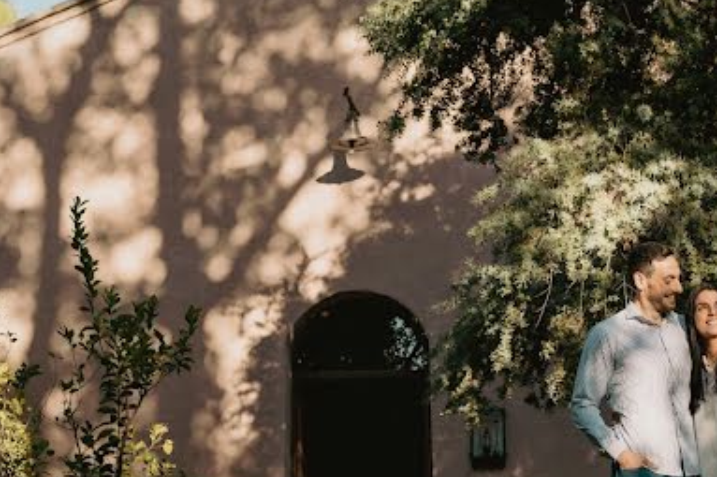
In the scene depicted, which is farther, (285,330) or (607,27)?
(285,330)

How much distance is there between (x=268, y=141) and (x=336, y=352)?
8.18 ft

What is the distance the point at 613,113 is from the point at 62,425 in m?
7.39

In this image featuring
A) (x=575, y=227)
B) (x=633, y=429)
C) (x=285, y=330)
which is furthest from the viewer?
(x=285, y=330)

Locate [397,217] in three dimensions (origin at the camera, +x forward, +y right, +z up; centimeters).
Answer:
(1634, 43, 22)

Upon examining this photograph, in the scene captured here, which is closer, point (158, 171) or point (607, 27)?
point (607, 27)

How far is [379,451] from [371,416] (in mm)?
411

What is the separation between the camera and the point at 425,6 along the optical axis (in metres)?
10.4

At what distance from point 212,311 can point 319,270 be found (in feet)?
4.11

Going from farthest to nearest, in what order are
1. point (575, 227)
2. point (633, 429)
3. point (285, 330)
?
point (285, 330), point (575, 227), point (633, 429)

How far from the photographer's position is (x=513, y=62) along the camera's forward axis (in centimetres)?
1165

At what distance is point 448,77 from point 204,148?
20.1 ft

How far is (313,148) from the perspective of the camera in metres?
16.6

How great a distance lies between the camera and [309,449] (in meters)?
16.6

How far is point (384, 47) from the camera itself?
36.3 ft

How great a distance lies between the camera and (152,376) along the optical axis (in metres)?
10.2

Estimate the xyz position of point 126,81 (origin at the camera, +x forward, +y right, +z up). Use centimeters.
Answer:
(1711, -265, 179)

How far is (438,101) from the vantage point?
11.6 m

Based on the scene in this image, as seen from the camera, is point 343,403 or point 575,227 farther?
point 343,403

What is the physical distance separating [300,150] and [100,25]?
2807 mm

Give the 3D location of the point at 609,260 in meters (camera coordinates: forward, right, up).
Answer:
(9.20, 1.56, -0.14)

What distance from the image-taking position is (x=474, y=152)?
39.5 ft

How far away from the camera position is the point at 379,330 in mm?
16812
